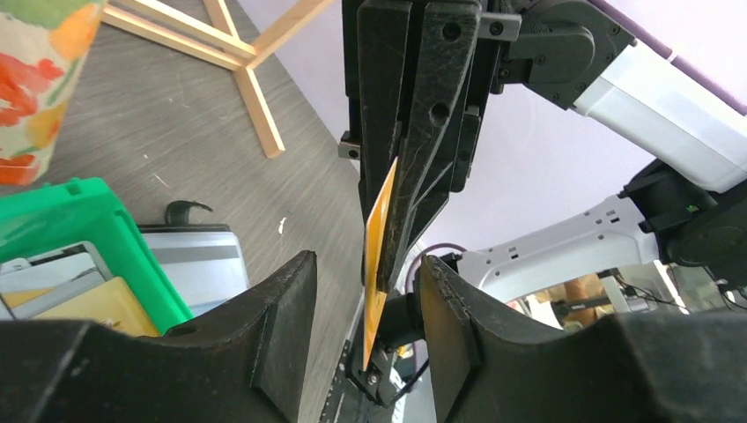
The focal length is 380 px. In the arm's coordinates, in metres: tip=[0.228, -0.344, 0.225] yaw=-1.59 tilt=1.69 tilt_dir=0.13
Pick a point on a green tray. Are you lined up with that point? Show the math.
Green tray: pixel (55, 216)
Spot straight below the gripper: (97, 406)
Gap right in the picture ≈ -0.087 m
Gap up in the picture ≈ 0.048 m
Picture right, in the arm's axes = (cos(yaw), sin(yaw)) = (cos(-1.59), sin(-1.59)) = (-0.019, -1.000)
Picture up, in the arm's axes = (-sin(yaw), cos(yaw)) = (1.000, -0.019)
Move = gap right * picture right + gap up * picture up = -0.087 * (-0.019, -1.000) + 0.048 * (1.000, -0.019) = (0.050, 0.086) m
New position = tip + move = (0.228, -0.344) + (0.050, 0.086) = (0.278, -0.258) m
Length of the move = sqrt(0.050^2 + 0.086^2) = 0.099 m
Lined up (within 0.02 m)? 0.099 >= 0.02, so no
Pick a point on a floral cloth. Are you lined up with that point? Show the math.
Floral cloth: pixel (48, 26)
Spot straight below the gripper: (97, 406)
Gap right in the picture ≈ -0.129 m
Gap up in the picture ≈ 0.040 m
Picture right, in the arm's axes = (cos(yaw), sin(yaw)) = (cos(-1.59), sin(-1.59)) = (-0.019, -1.000)
Picture up, in the arm's axes = (-sin(yaw), cos(yaw)) = (1.000, -0.019)
Move = gap right * picture right + gap up * picture up = -0.129 * (-0.019, -1.000) + 0.040 * (1.000, -0.019) = (0.042, 0.128) m
New position = tip + move = (0.228, -0.344) + (0.042, 0.128) = (0.270, -0.216) m
Length of the move = sqrt(0.042^2 + 0.128^2) = 0.135 m
Lined up (within 0.02 m)? 0.135 >= 0.02, so no
